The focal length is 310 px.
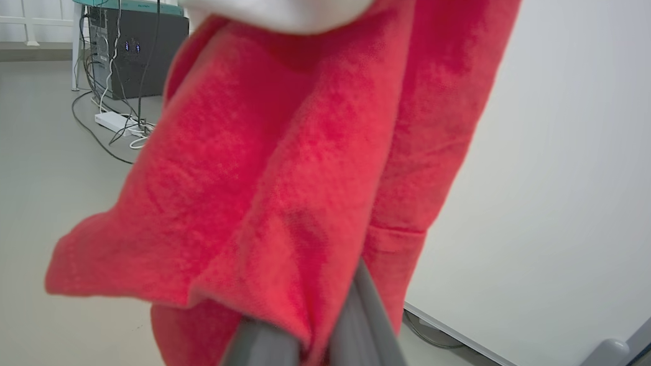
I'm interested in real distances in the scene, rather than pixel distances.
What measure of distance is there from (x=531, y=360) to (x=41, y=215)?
1230mm

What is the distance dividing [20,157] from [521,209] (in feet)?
4.827

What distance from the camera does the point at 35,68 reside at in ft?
5.917

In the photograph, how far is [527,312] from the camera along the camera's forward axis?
0.575 m

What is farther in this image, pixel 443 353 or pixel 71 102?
pixel 71 102

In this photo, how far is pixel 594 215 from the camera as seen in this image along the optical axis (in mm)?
477

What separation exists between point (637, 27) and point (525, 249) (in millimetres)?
367

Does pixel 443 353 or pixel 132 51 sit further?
pixel 132 51

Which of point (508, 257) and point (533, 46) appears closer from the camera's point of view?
point (533, 46)

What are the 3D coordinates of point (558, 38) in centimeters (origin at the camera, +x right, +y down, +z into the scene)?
(33.6, -20.9, 43.4)

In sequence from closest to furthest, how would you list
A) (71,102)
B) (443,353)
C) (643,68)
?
(643,68), (443,353), (71,102)

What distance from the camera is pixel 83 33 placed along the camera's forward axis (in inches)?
59.89

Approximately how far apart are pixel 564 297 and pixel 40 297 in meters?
1.017

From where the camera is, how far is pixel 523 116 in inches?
19.14

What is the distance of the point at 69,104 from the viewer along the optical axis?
143.0 cm

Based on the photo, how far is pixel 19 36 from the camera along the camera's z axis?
1.831 m

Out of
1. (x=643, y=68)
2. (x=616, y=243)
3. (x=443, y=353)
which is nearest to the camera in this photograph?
(x=643, y=68)

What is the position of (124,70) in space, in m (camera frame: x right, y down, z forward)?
(-1.063, -0.594, 1.553)

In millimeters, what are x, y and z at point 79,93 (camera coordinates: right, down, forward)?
(-1318, -481, 1562)

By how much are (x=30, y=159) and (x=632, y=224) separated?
1579mm

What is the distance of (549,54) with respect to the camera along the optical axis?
0.445 meters

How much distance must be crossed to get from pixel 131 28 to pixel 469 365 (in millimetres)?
1957

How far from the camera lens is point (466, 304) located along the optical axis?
633 millimetres
